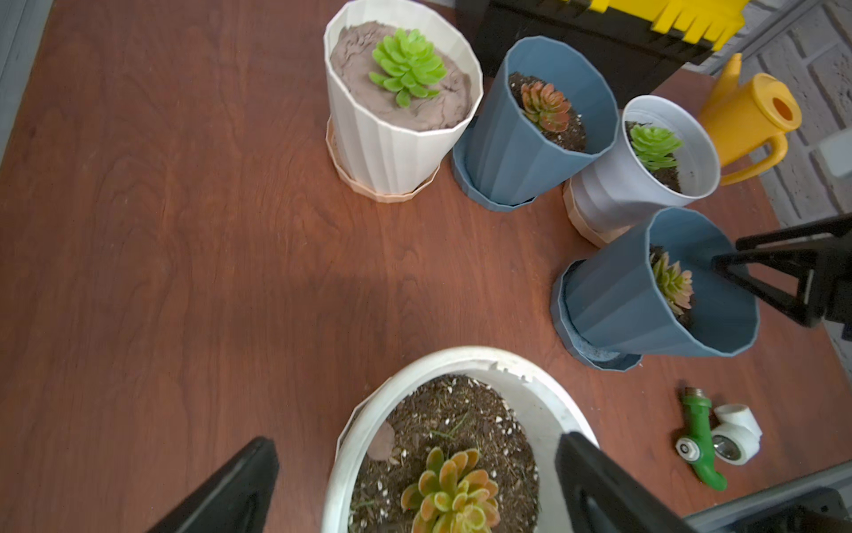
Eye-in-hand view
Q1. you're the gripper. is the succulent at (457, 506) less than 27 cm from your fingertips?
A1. Yes

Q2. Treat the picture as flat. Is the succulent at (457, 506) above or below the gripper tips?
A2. The succulent at (457, 506) appears below the gripper tips in the picture.

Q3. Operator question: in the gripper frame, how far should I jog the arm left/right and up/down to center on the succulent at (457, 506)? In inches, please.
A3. The in-plane displacement from the gripper axis to the succulent at (457, 506) amounts to 0.9 in right and 4.3 in down.

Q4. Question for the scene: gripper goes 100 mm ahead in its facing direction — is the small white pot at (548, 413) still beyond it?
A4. No

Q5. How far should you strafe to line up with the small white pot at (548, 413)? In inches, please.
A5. To line the gripper up with the small white pot at (548, 413), it needs to move 3.3 in right.

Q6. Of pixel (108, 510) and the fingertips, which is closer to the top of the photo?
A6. The fingertips are nearer the top of the photo than pixel (108, 510).

